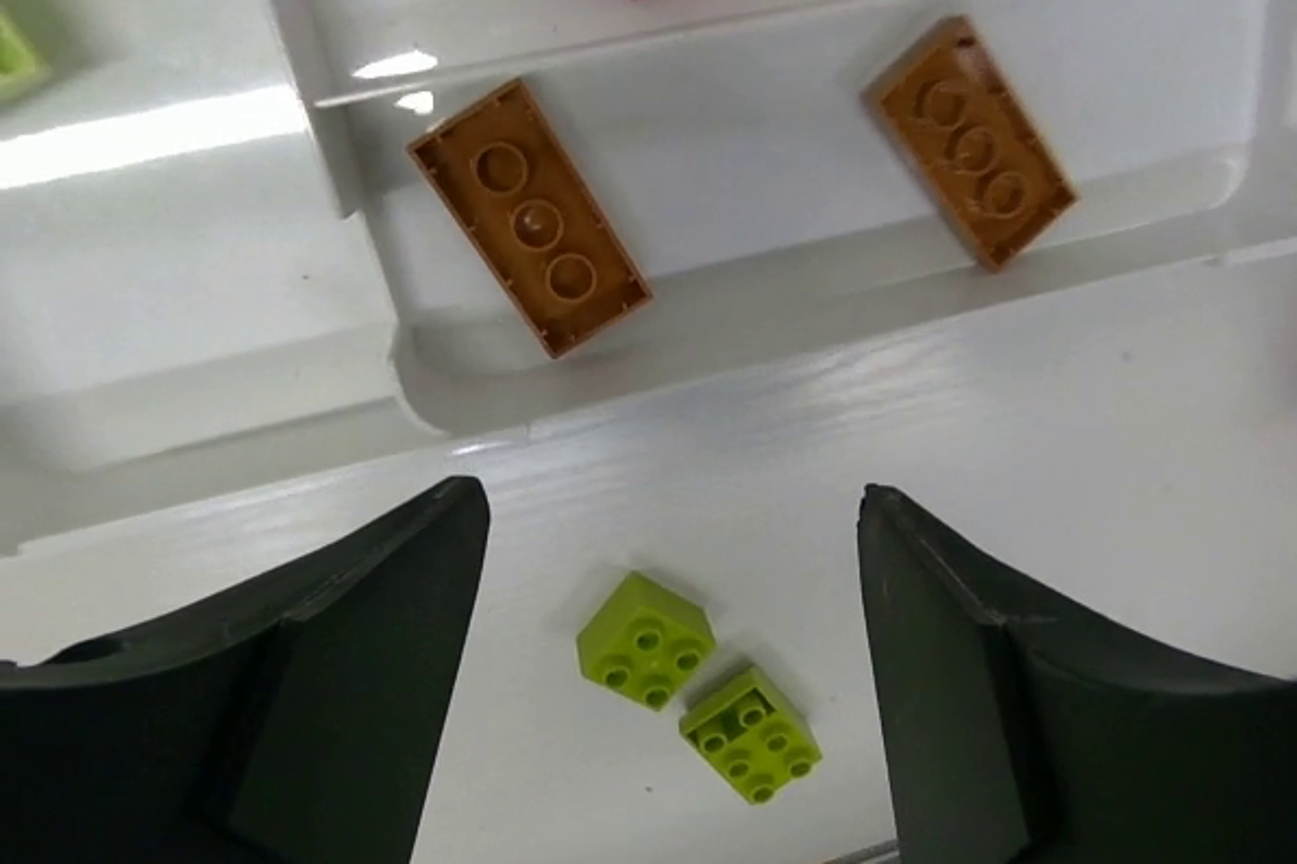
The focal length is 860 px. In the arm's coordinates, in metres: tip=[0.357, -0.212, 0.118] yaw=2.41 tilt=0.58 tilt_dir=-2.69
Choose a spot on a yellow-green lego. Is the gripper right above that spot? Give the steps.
Yellow-green lego: pixel (645, 640)
Going straight down, the gripper lands at: (591, 342)
Error right in the image ≈ 0.013 m
Error up in the image ≈ -0.095 m
Image right, in the arm's axes = (cos(yaw), sin(yaw)) = (cos(2.41), sin(2.41)) = (-0.744, 0.668)
Image up, in the arm's axes = (-sin(yaw), cos(yaw)) = (-0.668, -0.744)
Move = error right × image right + error up × image up = 0.013 × (-0.744, 0.668) + (-0.095) × (-0.668, -0.744) = (0.054, 0.079) m
Goal = tip + move = (0.357, -0.212) + (0.054, 0.079) = (0.411, -0.133) m
Distance to move = √(0.054² + 0.079²) = 0.096 m
Lined up (within 0.02 m)? 0.096 ≥ 0.02, so no
